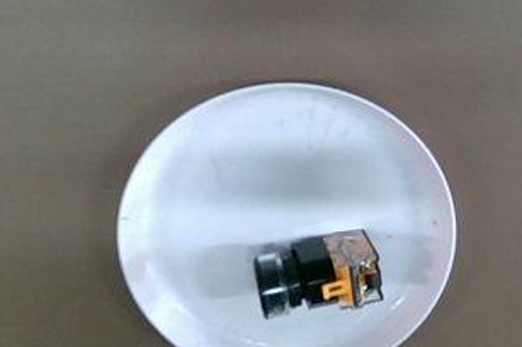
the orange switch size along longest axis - 2.6 inches.
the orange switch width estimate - 1.5 inches.
